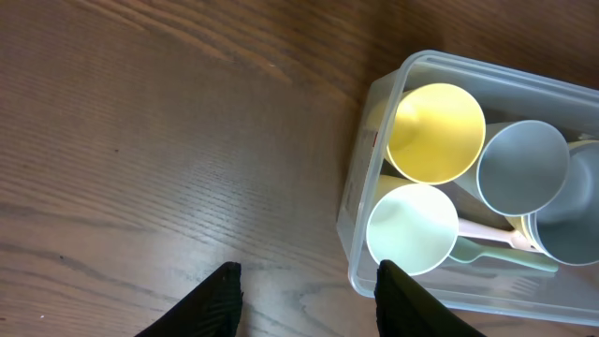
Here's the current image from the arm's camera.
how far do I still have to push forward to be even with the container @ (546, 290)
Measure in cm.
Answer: Estimated 19.8 cm.
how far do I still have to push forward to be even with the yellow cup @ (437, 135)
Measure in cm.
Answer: Estimated 18.9 cm.
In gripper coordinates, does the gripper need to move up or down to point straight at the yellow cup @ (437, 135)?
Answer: It's down in the gripper's frame.
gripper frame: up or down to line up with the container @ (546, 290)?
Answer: Go down.
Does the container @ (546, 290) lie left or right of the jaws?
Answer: From what I can see, right.
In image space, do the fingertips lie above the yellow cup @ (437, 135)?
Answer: No.
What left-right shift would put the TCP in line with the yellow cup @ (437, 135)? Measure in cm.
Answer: Should be 12.2 cm right.
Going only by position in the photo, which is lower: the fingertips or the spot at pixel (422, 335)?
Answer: In the photo, the spot at pixel (422, 335) appears lower than the fingertips.
